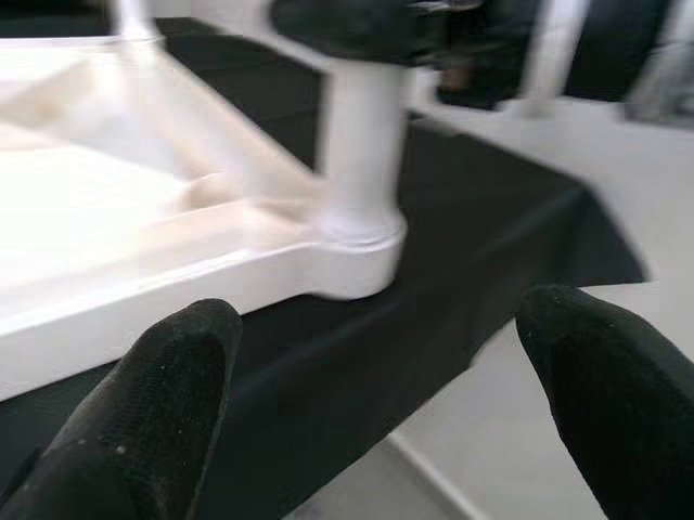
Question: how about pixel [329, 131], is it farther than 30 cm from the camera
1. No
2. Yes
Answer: 1

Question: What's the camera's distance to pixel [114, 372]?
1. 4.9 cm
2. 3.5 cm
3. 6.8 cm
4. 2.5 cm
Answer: 3

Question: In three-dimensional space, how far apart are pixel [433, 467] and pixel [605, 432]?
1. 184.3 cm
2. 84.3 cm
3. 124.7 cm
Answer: 2

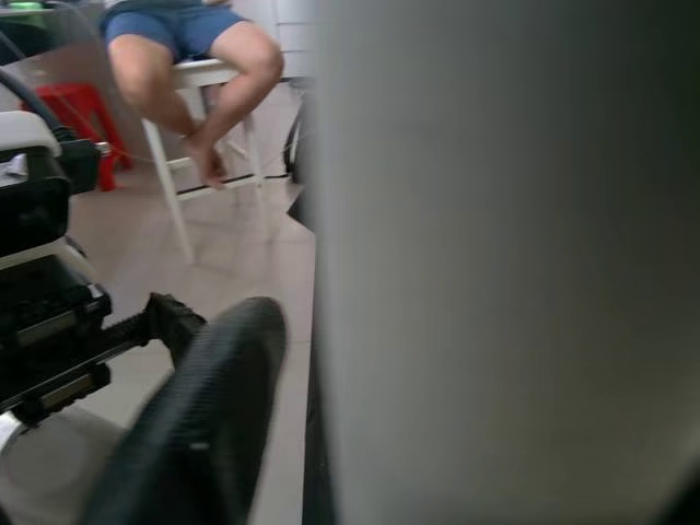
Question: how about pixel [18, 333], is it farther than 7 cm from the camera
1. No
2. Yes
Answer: 2

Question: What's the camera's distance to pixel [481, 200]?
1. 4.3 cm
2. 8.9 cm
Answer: 1

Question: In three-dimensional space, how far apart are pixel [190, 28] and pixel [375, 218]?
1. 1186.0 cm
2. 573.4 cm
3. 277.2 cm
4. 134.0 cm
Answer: 4

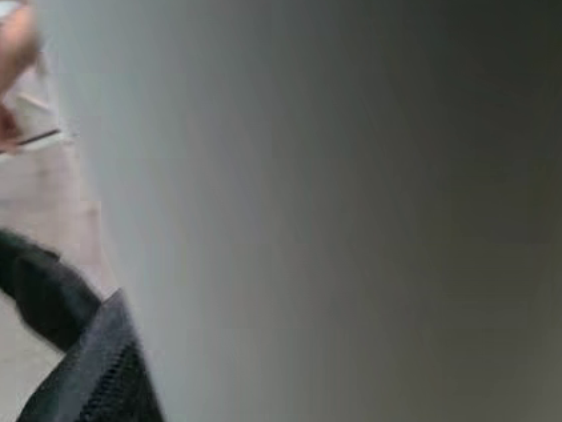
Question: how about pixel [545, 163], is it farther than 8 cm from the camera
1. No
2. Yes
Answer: 1

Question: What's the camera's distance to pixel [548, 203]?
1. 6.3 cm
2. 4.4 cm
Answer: 2

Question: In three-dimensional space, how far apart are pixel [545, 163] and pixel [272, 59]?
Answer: 2.3 cm.

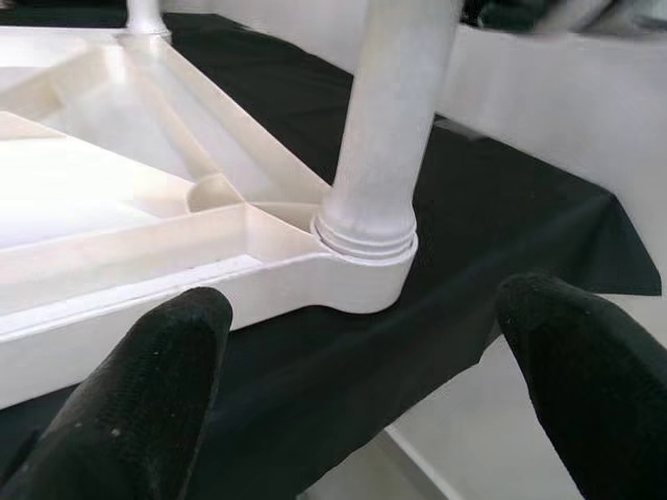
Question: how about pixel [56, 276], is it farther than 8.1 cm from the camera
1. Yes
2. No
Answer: 1

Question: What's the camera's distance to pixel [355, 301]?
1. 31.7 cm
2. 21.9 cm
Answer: 2

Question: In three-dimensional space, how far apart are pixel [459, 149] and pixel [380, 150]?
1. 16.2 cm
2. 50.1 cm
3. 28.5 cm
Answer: 3

